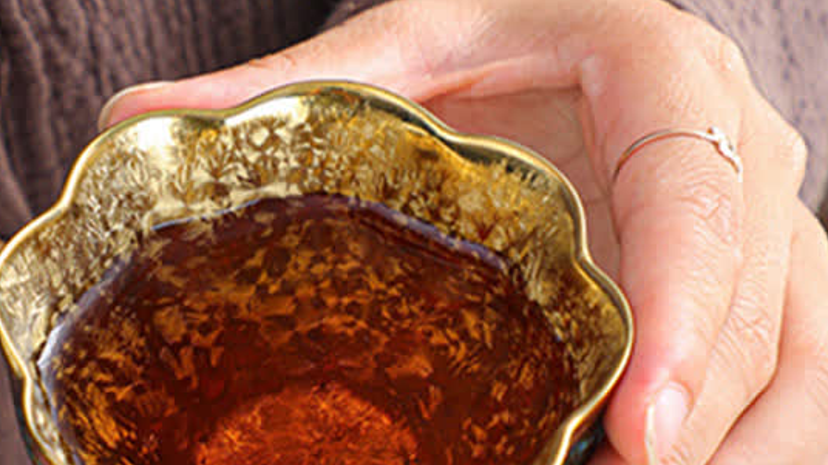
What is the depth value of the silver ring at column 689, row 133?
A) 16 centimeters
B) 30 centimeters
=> B) 30 centimeters
